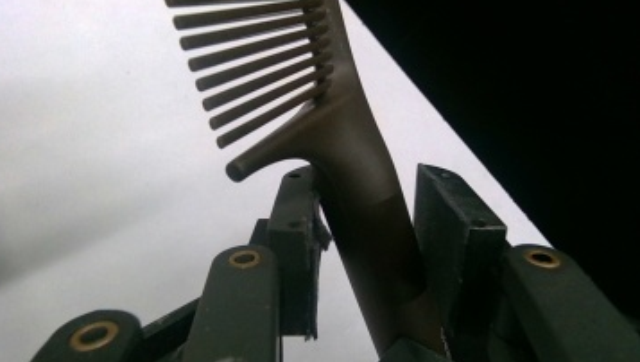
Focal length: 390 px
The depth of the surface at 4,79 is 192 millimetres.
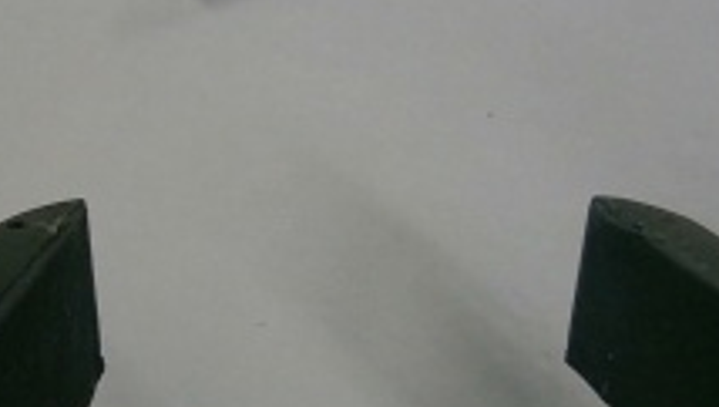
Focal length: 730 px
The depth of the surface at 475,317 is 143 millimetres.
